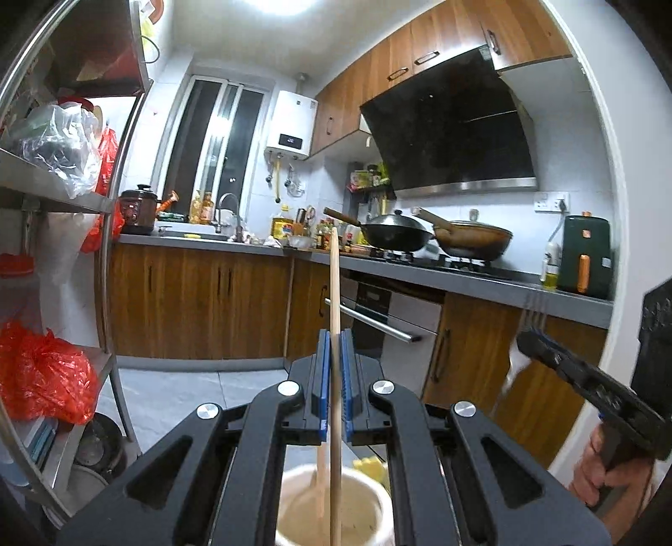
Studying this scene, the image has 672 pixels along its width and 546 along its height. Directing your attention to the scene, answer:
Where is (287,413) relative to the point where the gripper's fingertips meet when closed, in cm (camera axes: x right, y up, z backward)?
(-1.4, -0.8, 5.9)

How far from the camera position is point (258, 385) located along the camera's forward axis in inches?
53.89

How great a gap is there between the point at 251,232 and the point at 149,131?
1156 millimetres

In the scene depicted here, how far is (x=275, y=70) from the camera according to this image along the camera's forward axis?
1756 mm

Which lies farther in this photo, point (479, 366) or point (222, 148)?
point (222, 148)

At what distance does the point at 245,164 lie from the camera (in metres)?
1.96

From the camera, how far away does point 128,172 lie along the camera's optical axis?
126.8cm

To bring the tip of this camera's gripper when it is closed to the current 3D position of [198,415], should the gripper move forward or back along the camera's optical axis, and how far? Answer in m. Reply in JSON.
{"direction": "back", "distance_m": 0.068}

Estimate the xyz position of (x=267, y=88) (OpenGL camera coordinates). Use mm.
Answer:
(-597, 1715, -1872)

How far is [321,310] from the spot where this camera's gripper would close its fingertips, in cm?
107.8

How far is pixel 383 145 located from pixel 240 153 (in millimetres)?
1243

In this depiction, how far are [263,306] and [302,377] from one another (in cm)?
146.1

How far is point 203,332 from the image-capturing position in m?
1.32

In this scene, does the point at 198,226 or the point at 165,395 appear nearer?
the point at 165,395

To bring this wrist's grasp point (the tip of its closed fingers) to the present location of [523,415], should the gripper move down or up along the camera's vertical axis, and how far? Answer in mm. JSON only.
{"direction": "down", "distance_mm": 265}

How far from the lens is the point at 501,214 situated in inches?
38.32

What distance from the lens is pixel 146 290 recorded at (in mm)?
1132

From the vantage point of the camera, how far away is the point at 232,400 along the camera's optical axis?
3.818 ft

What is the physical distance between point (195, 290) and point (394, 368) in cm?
109.4

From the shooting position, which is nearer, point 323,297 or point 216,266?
point 323,297

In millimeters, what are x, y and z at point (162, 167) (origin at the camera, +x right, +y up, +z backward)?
(-1344, 853, -1595)

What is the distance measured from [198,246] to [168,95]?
129.7 cm

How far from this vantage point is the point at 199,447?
0.05 m

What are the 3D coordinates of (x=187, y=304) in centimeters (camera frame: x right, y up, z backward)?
(-79.6, -16.3, -126.2)

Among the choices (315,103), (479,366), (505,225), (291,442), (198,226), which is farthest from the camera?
(315,103)

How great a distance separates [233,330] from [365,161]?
148.0cm

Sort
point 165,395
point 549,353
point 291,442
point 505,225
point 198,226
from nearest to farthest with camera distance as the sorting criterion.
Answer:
1. point 291,442
2. point 549,353
3. point 505,225
4. point 165,395
5. point 198,226
